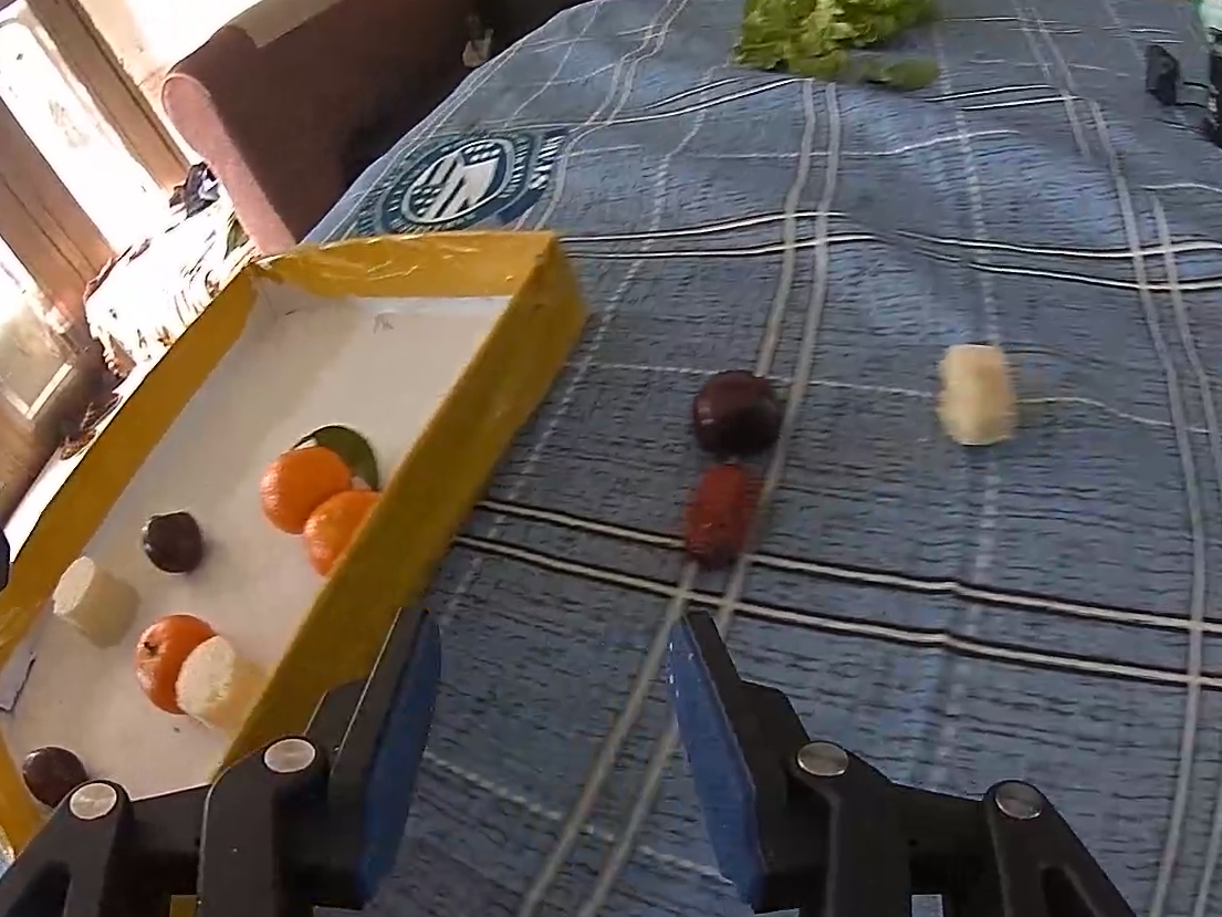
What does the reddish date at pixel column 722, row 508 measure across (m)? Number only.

0.019

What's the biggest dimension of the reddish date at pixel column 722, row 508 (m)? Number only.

0.029

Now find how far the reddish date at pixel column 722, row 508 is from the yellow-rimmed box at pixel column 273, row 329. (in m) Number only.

0.293

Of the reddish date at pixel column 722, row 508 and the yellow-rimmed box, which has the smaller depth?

reddish date

